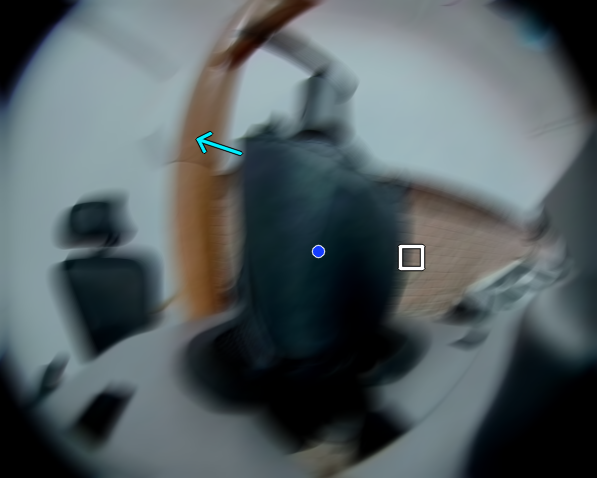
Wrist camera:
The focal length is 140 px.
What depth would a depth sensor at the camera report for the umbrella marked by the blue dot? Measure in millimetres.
54
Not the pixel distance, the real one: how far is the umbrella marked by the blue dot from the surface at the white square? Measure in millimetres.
929
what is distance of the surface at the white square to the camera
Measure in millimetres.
695
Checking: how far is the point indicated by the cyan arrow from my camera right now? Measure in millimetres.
61
